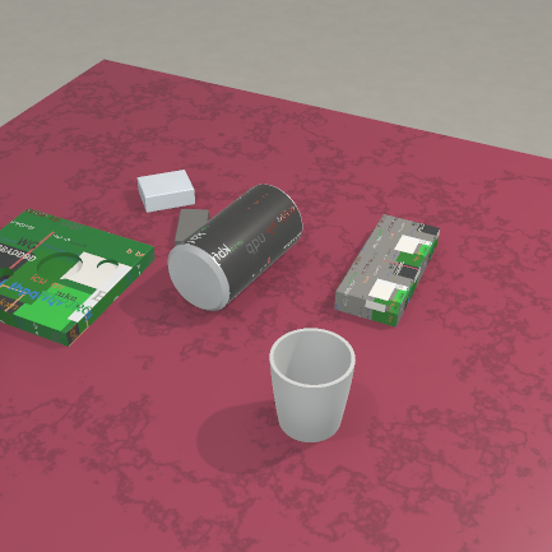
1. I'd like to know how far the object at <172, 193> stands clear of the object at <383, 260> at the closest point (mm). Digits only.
190
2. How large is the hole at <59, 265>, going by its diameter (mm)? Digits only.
41
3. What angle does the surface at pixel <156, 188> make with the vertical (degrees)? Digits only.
89
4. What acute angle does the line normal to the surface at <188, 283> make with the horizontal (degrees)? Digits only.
0
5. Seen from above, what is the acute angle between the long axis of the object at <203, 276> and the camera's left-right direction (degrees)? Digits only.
56
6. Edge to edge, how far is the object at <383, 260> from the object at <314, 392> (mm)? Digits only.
99
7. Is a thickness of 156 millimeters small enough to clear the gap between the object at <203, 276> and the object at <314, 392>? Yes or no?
No.
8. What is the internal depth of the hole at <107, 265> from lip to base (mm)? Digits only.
4
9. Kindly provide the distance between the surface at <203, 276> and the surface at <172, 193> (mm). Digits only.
172
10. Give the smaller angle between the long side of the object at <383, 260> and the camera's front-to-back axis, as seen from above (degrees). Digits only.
24
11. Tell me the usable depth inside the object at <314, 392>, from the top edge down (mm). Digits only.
59
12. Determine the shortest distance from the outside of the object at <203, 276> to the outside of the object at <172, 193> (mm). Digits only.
74
